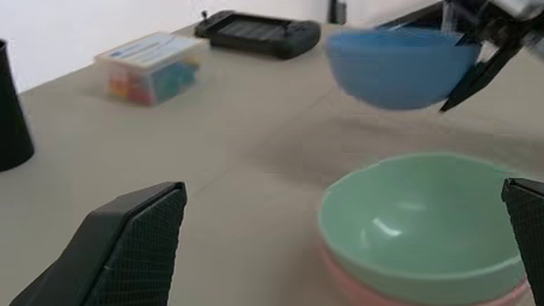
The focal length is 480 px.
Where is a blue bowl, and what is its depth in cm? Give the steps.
Position in the image: (423, 72)
Edge pixels: (332, 69), (468, 69)
Size in pixels = 468 - 332 = 136 px
True size ≈ 11.7 cm
Depth = focal length · true size / size in pixels = 480 · 11.7 / 136 = 41.3 cm
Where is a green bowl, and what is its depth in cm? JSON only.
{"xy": [415, 225], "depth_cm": 34.2}
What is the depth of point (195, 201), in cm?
42.2
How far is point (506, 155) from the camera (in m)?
0.44
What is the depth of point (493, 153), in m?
0.44
